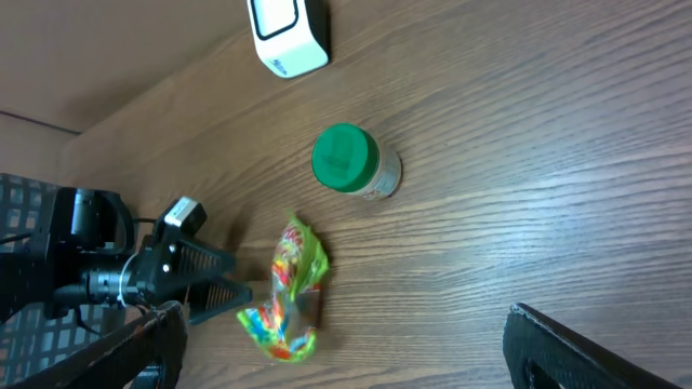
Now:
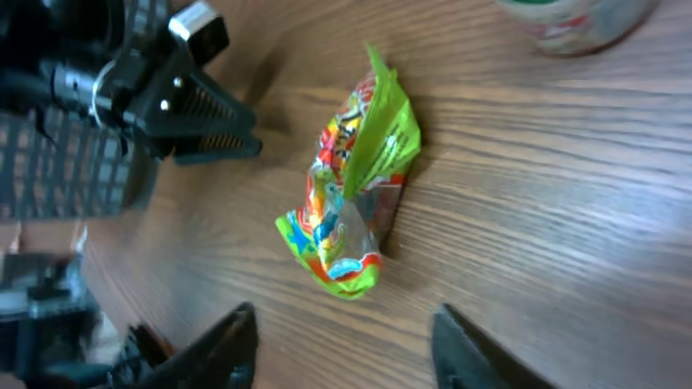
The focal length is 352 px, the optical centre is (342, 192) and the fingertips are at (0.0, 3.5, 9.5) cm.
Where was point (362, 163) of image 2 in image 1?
[297, 282]
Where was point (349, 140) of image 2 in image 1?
[293, 270]
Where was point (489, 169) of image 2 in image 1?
[364, 264]
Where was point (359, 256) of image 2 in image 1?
[303, 334]
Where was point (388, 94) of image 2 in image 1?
[309, 240]
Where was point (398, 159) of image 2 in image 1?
[317, 276]
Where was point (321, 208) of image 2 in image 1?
[282, 311]
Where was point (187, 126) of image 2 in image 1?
[185, 279]
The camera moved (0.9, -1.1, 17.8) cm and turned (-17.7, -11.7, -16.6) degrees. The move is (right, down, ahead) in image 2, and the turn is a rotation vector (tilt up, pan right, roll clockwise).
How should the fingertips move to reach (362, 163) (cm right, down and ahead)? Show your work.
Match in image 1: (297, 282)
Lens distortion: small
Corrected for the turn = (297, 282) rotated by (17.7, 11.7, 16.6) degrees = (361, 166)
Disparity in y = 166 − 163 = 3 px, too small to triangulate
Estimated depth ≈ 21.9 cm
Right of the camera = (x − centre x) × depth ÷ focal length = (362 − 342) × 21.9 ÷ 352 = 1.2 cm
Down from the camera = (y − centre y) × depth ÷ focal length = (163 − 192) × 21.9 ÷ 352 = -1.8 cm
From the fingertips = (right, down, depth) − fingertips = (1.2, -1.8, 21.9) − (0.0, 3.5, 9.5) = (1.2, -5.3, 12.4) cm
Would closing now pinch that exact spot? no
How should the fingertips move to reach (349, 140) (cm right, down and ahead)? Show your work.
Match in image 1: (293, 270)
Lens distortion: small, but the parallax is too slight for a reliable depth
Estimated depth ≈ 21.4 cm
Right of the camera = (x − centre x) × depth ÷ focal length = (349 − 342) × 21.4 ÷ 352 = 0.4 cm
Down from the camera = (y − centre y) × depth ÷ focal length = (140 − 192) × 21.4 ÷ 352 = -3.2 cm
From the fingertips = (right, down, depth) − fingertips = (0.4, -3.2, 21.4) − (0.0, 3.5, 9.5) = (0.4, -6.7, 11.9) cm
Would closing now pinch that exact spot? no
